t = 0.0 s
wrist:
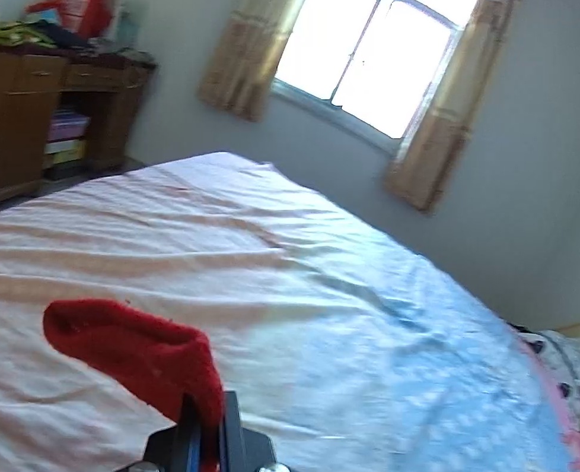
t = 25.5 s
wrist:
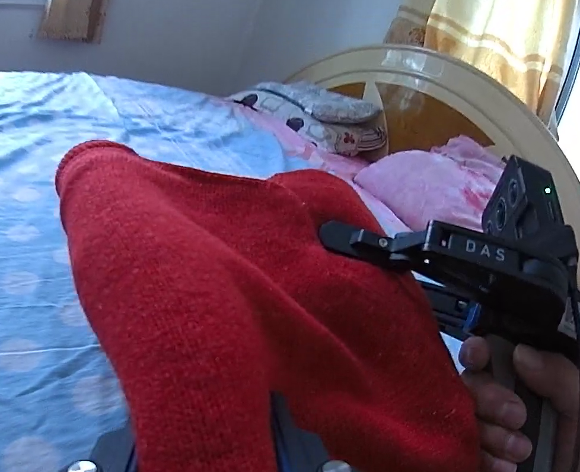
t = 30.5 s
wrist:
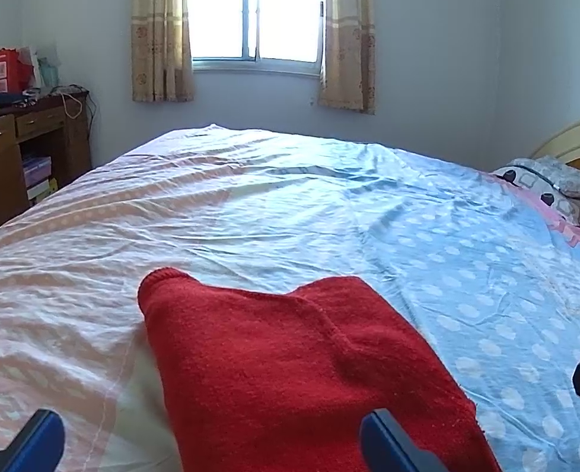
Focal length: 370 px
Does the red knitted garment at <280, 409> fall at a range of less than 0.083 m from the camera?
nope
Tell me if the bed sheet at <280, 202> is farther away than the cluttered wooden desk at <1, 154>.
nope
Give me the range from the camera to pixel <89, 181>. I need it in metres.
0.693 m
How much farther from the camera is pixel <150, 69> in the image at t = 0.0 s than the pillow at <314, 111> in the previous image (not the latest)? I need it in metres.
0.686 m
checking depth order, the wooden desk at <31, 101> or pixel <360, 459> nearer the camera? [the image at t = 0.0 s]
pixel <360, 459>
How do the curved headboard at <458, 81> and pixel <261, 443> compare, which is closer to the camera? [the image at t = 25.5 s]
pixel <261, 443>
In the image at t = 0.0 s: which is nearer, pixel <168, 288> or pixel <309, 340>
pixel <168, 288>
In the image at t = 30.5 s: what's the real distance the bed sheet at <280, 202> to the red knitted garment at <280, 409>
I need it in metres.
0.493 m
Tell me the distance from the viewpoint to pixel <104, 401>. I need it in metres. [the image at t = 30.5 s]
0.210 m
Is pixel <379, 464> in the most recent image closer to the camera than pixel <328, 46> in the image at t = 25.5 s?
yep
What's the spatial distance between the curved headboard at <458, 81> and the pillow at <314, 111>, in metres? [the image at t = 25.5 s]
0.547 m
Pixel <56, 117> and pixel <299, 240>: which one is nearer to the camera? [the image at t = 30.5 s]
pixel <299, 240>
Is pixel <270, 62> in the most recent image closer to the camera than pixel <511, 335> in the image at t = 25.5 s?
nope
